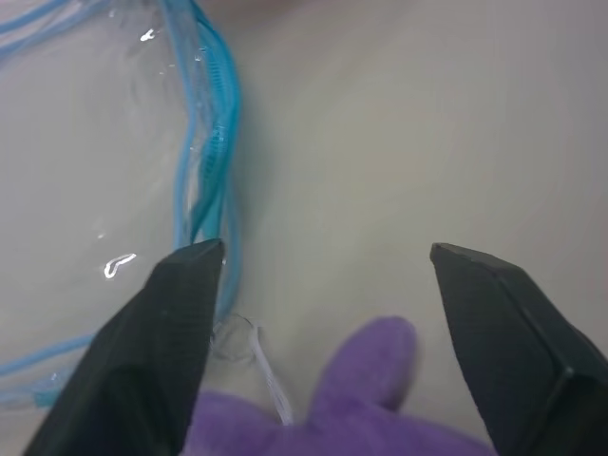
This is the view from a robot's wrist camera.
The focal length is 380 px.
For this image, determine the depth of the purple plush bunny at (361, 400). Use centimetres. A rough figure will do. Around 12 cm.
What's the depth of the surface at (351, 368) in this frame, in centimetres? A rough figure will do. I'd say 13 cm.
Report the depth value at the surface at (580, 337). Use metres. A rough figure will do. Somewhere near 0.06 m.
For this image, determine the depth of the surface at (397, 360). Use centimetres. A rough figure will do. Its depth is about 13 cm.
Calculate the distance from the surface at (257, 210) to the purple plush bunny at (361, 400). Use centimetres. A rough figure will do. I'd say 9 cm.
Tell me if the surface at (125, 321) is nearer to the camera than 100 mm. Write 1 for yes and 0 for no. 1
